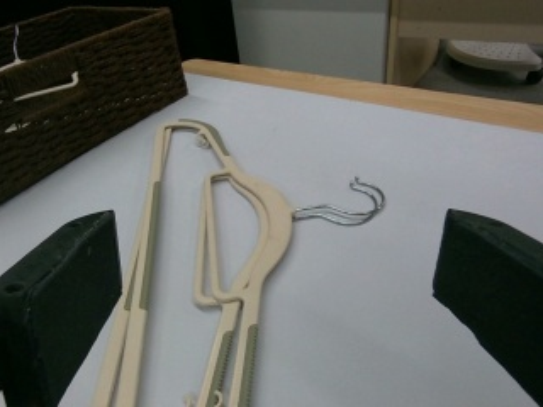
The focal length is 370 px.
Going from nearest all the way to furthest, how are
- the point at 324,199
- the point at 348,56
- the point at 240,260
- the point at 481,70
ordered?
1. the point at 240,260
2. the point at 324,199
3. the point at 348,56
4. the point at 481,70

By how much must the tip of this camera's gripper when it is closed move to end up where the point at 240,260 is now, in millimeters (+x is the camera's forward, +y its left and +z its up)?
(174, 25, -36)

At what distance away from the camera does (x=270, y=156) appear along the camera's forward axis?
0.391 m

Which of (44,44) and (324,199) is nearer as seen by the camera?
(324,199)

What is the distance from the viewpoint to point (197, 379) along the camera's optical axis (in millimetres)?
219

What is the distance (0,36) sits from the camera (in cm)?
54.1

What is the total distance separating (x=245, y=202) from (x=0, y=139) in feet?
0.868

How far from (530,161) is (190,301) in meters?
0.309

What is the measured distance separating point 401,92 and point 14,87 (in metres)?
0.458

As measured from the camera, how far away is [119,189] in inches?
14.90

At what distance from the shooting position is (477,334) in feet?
0.293

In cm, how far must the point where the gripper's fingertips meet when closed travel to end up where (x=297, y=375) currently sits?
13.9

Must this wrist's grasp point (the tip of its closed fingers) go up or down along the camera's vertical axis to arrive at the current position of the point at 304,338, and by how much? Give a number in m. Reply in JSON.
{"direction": "down", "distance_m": 0.076}

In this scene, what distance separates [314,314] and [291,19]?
153.6cm

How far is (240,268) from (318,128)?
21.1 centimetres

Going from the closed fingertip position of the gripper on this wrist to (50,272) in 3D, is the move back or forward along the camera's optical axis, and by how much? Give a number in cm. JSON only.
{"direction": "back", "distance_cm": 4.8}

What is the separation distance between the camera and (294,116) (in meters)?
0.452

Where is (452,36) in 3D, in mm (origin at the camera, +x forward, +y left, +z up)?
(1322, -623, 580)

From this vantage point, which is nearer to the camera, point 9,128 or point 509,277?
point 509,277

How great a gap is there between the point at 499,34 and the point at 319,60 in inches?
25.02

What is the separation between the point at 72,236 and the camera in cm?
7.8

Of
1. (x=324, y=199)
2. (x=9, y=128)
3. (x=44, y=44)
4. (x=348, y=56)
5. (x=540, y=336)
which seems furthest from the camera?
(x=348, y=56)

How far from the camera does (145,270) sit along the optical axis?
0.282 metres

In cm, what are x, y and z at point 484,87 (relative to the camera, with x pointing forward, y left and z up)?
(164.7, -90.9, 49.9)

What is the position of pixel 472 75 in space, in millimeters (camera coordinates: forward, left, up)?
(1741, -909, 583)

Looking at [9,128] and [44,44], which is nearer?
[9,128]

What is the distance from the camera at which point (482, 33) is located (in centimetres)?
126.7
